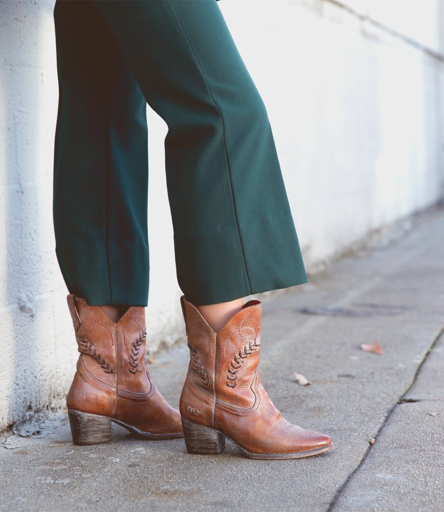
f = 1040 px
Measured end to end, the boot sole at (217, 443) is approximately 0.27 m.
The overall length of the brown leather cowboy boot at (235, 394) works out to 0.32 m.
